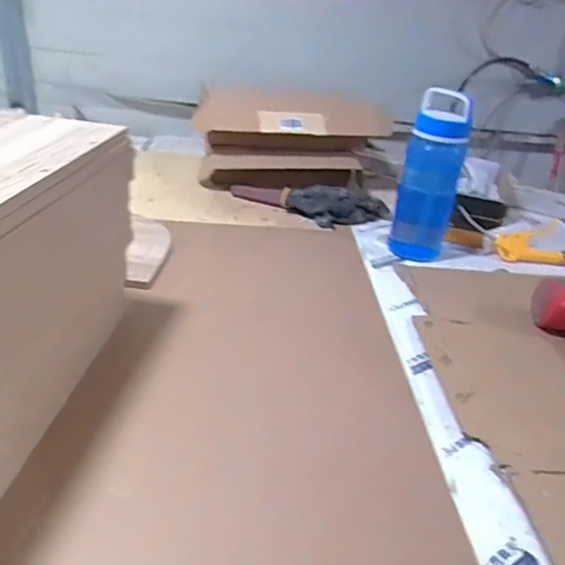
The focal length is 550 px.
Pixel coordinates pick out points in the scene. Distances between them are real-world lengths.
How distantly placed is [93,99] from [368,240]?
92.7 cm

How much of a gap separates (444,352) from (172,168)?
924 mm

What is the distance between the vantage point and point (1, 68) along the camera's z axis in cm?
152.8

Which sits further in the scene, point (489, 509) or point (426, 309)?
point (426, 309)

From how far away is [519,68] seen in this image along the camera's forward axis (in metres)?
1.655

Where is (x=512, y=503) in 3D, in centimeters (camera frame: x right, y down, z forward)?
(22.9, 22.0, 54.4)

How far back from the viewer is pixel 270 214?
1177 mm

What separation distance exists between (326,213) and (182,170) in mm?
442

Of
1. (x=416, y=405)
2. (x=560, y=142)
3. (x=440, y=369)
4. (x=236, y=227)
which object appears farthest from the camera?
(x=560, y=142)

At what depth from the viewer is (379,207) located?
49.13 inches

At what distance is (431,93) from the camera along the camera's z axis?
1.021 m

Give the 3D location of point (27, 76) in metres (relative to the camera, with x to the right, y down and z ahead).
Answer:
(-0.717, -0.578, 1.536)

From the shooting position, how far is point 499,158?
1861 millimetres

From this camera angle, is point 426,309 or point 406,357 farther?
point 426,309

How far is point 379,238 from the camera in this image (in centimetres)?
111.7

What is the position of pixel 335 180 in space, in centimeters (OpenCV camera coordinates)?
(12.7, -24.2, 129.9)

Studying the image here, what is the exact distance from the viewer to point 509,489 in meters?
0.560

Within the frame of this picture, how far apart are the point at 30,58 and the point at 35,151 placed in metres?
1.186

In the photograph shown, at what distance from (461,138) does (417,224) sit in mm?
215

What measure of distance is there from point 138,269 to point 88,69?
91.4 cm

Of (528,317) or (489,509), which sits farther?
(528,317)

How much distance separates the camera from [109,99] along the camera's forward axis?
151.9cm

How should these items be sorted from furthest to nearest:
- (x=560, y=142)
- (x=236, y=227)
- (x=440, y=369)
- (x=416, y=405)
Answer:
1. (x=560, y=142)
2. (x=236, y=227)
3. (x=440, y=369)
4. (x=416, y=405)
